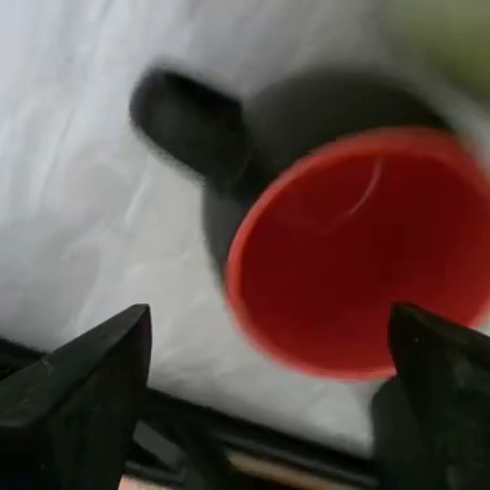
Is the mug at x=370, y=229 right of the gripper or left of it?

right

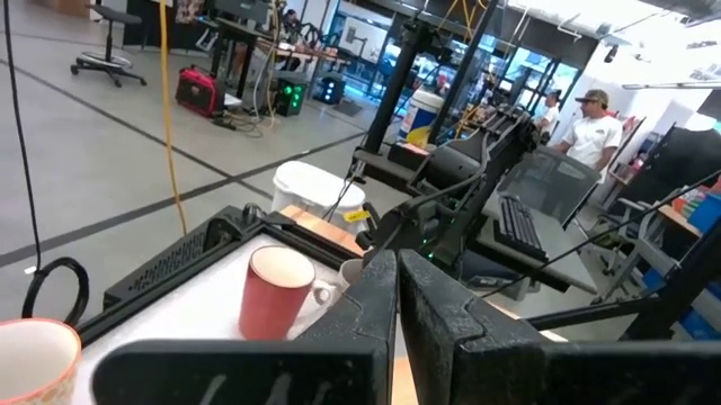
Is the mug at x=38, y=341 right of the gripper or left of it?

left

